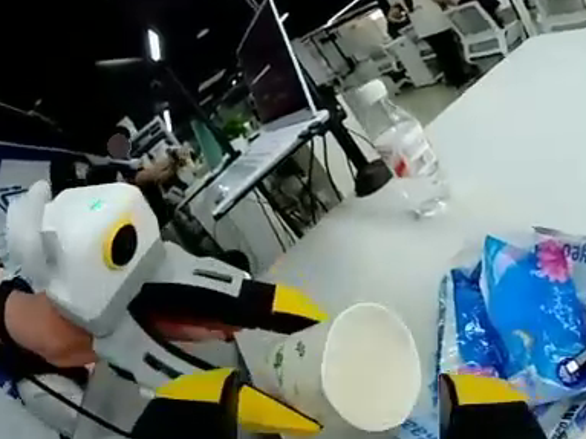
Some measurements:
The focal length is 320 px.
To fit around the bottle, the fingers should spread 2.3 in.
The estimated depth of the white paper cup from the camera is 5.3 in.
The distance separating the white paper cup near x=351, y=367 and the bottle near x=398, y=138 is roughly 10.5 in.
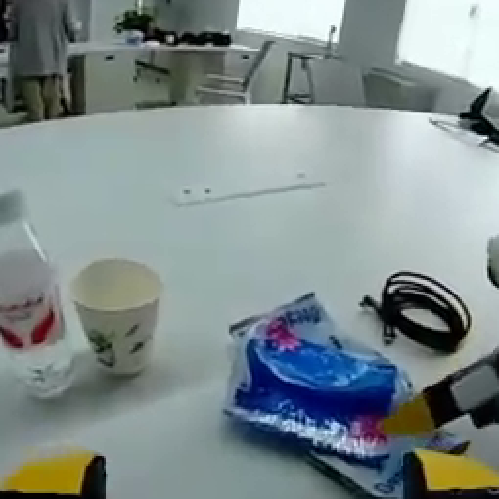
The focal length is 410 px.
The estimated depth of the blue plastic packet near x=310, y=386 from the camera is 12.1 in.
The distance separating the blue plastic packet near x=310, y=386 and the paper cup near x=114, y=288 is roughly 6.8 in.
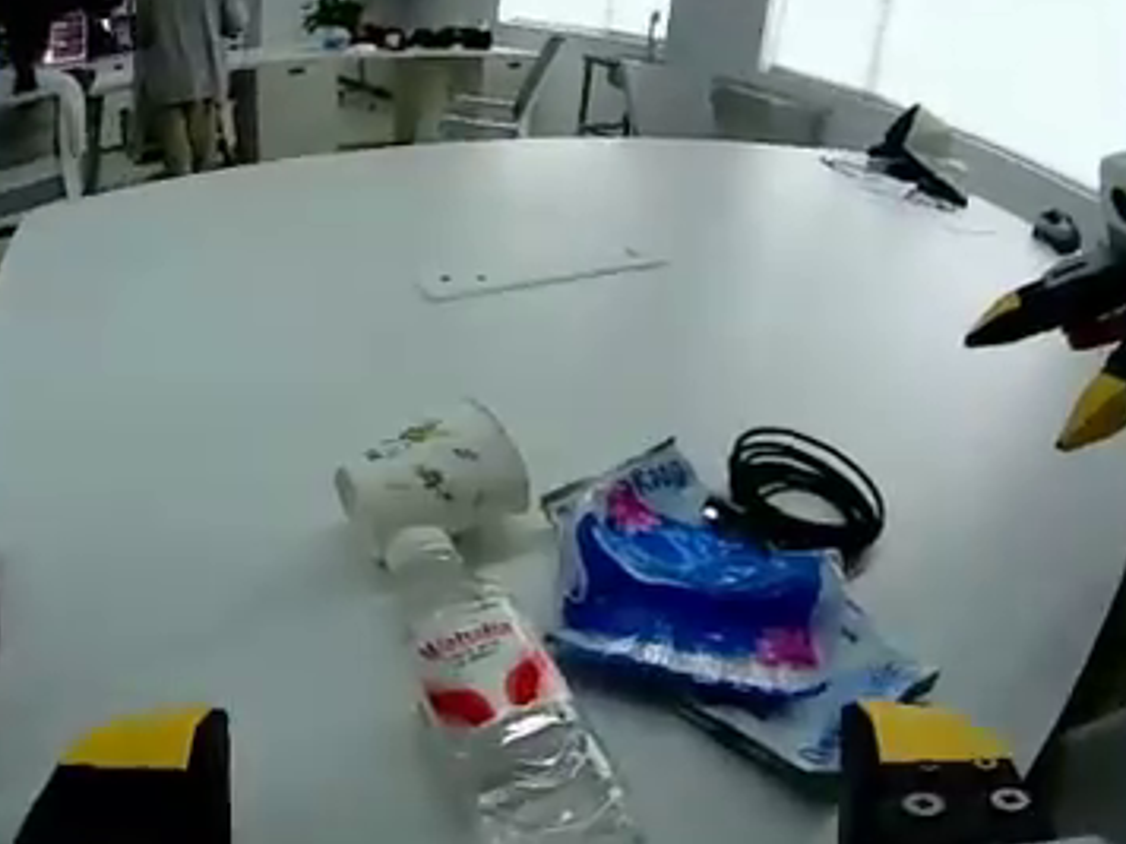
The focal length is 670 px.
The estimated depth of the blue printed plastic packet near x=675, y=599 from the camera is 11.7 in.
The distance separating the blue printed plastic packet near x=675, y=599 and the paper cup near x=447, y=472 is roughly 4.9 in.
